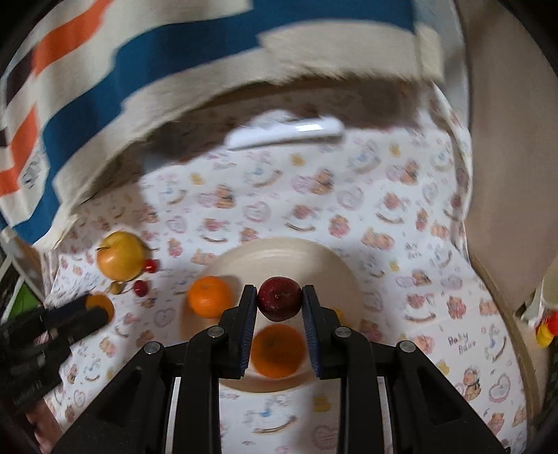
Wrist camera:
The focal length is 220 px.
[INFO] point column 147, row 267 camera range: 30.9 cm
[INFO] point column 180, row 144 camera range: 29.3 cm
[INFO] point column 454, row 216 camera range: 26.3 cm
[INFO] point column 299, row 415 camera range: 13.8 cm
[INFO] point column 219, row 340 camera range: 7.5 cm
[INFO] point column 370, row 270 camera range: 25.4 cm
